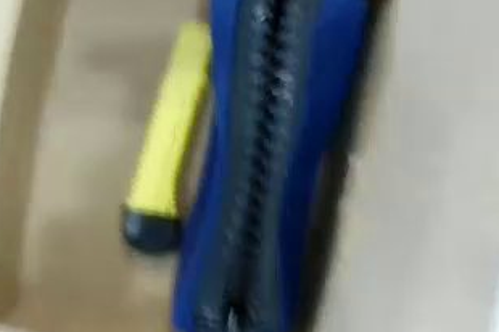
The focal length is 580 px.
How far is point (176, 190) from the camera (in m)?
0.354
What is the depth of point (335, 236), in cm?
30.1
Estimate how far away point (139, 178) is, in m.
0.347
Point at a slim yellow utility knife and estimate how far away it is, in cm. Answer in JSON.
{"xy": [171, 131], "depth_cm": 34.5}
